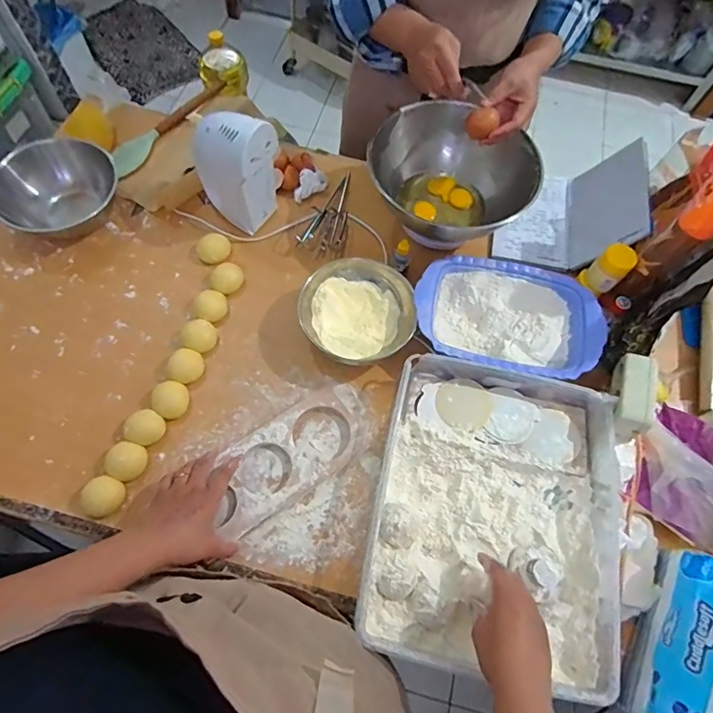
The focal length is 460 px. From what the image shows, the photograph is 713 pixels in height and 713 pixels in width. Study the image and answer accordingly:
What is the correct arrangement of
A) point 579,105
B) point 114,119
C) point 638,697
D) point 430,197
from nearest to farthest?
point 638,697 → point 430,197 → point 114,119 → point 579,105

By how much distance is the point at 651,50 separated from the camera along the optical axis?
80.20 inches

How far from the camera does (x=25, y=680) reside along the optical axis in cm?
20.5

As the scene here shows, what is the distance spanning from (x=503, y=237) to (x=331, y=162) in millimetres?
351

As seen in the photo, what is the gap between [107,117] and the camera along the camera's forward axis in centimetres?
86.4

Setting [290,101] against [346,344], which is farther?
[290,101]

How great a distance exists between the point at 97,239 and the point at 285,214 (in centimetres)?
31.6

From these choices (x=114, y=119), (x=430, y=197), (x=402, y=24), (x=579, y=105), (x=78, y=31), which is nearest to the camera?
(x=402, y=24)

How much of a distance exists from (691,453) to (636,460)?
62mm

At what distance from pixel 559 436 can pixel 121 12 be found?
2.578 m

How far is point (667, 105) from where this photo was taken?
6.924 ft

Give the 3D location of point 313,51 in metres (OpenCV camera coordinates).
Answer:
(-0.189, -1.353, 2.050)

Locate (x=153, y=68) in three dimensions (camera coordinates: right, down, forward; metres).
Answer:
(-0.866, -1.233, 1.973)

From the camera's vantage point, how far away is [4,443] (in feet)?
2.059

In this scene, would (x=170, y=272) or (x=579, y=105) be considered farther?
(x=579, y=105)

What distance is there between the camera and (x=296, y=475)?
612 millimetres

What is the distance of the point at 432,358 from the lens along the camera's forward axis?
0.640 meters

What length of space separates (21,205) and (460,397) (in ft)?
2.511

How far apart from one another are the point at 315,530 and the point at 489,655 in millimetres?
243

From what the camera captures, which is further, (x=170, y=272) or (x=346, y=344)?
(x=170, y=272)

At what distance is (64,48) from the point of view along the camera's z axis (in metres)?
1.887

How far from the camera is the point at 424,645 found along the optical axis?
534 millimetres

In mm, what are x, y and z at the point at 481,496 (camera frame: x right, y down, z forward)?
(164, 185, 607)
